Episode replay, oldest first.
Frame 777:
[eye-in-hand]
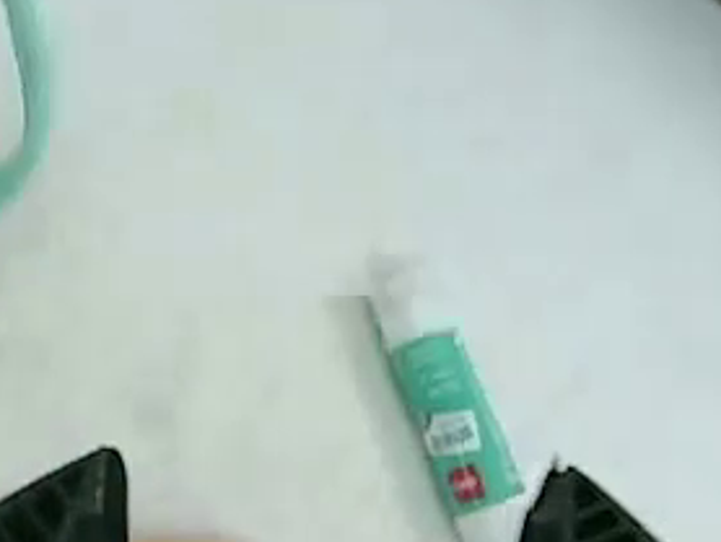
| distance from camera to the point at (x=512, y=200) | 0.374 metres |
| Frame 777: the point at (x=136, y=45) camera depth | 0.336 metres |
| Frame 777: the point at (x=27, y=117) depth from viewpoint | 0.313 metres |
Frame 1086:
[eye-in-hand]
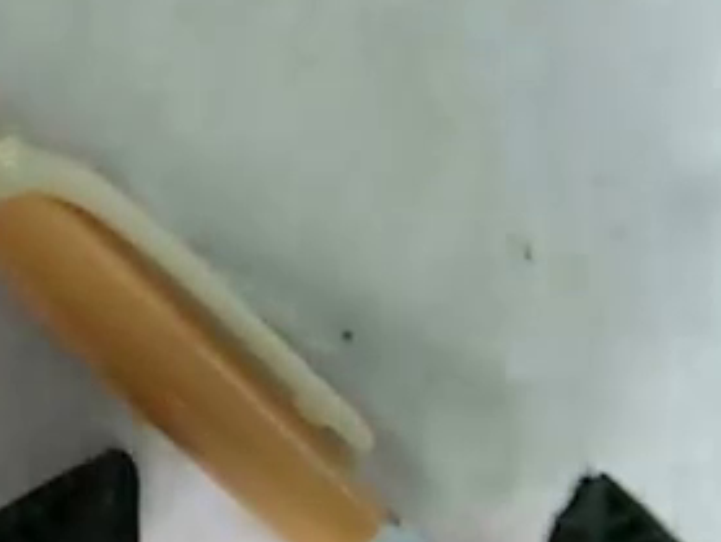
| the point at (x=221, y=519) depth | 0.147 metres |
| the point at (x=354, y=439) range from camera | 0.148 metres |
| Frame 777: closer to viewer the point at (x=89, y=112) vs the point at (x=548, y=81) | the point at (x=89, y=112) |
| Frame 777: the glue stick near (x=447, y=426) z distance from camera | 0.327 metres |
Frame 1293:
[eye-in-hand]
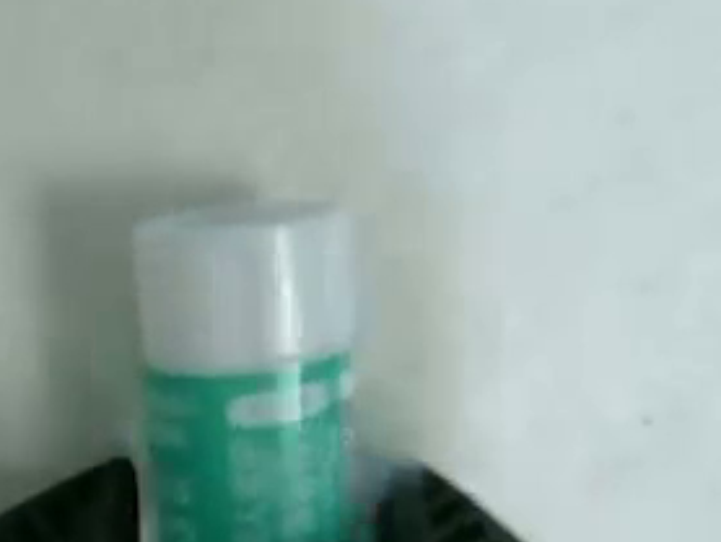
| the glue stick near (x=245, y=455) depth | 0.127 metres |
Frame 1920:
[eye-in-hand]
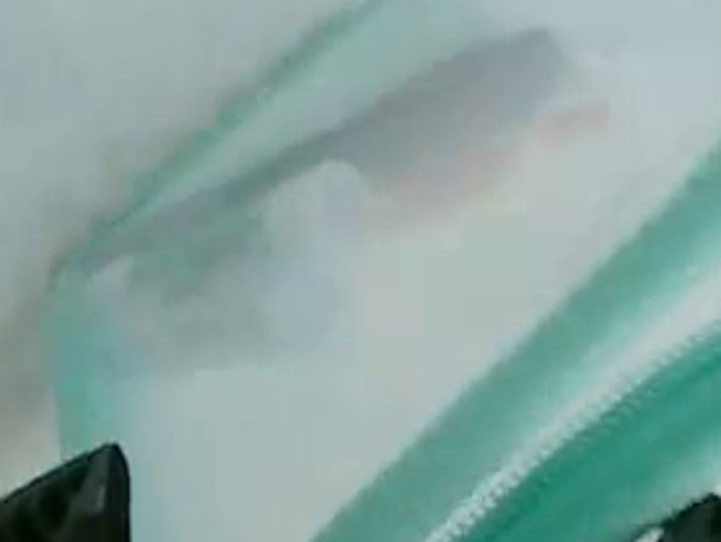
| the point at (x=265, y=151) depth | 0.311 metres |
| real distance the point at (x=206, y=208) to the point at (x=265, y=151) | 0.022 metres |
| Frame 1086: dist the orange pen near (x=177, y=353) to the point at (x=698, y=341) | 0.075 metres |
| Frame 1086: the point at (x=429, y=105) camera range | 0.148 metres |
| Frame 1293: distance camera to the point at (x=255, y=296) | 0.123 metres |
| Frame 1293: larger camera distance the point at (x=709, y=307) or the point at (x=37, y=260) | the point at (x=709, y=307) |
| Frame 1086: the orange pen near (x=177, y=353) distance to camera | 0.131 metres |
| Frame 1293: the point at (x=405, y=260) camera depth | 0.145 metres |
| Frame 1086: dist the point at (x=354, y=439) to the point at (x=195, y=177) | 0.039 metres |
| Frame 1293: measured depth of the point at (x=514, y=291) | 0.149 metres |
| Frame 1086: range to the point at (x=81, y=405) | 0.142 metres |
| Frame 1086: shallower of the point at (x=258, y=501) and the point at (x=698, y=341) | the point at (x=258, y=501) |
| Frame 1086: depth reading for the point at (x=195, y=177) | 0.141 metres |
